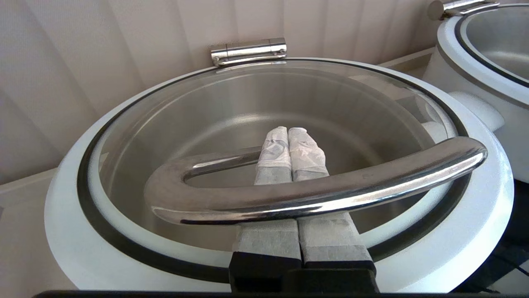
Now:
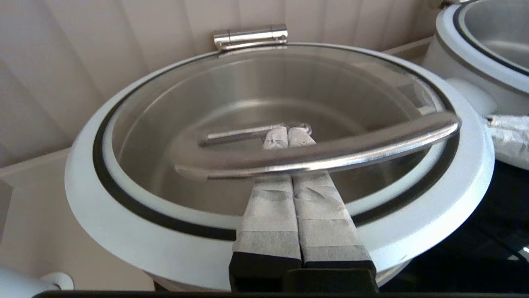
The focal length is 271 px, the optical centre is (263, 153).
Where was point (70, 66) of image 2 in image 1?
[64, 83]
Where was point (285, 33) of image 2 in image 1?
[284, 47]
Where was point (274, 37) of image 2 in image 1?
[272, 52]
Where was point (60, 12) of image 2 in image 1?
[54, 29]
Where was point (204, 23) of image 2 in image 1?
[201, 38]
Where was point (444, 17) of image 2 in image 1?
[446, 28]
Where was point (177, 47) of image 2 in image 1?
[174, 62]
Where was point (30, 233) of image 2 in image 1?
[18, 258]
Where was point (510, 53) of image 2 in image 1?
[512, 64]
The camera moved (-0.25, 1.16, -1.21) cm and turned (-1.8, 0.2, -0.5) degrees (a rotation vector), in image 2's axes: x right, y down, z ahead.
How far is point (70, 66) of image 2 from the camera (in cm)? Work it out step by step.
Match in image 1: (64, 83)
Lens distortion: small
Without the rotation = (64, 83) rotated by (1.8, -0.2, 0.5) degrees = (61, 72)
Disparity in x = 61 − 70 = -9 px, too small to triangulate
Depth ≈ 36.6 cm
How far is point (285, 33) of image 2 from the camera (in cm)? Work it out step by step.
Match in image 1: (284, 47)
Lens distortion: small
Without the rotation = (284, 47) rotated by (1.8, -0.2, 0.5) degrees = (284, 37)
Disparity in y = 37 − 33 = 4 px, too small to triangulate
Depth ≈ 40.4 cm
